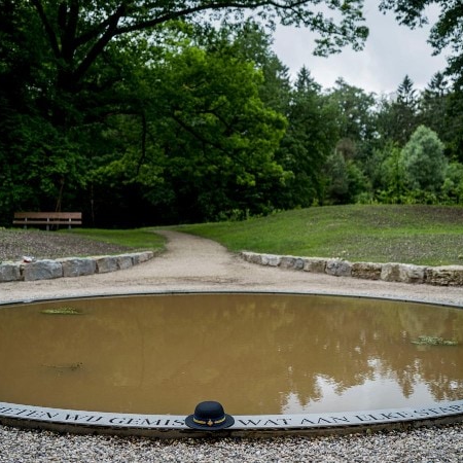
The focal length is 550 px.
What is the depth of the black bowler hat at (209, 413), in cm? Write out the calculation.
Edge pixels: (184, 420), (234, 420)
Real size: about 27.1 cm
Size in the image = 234 - 184 = 50 px
Distance from the camera = focal length * real size / size in the image = 550 * 27.1 / 50 = 298.1 cm
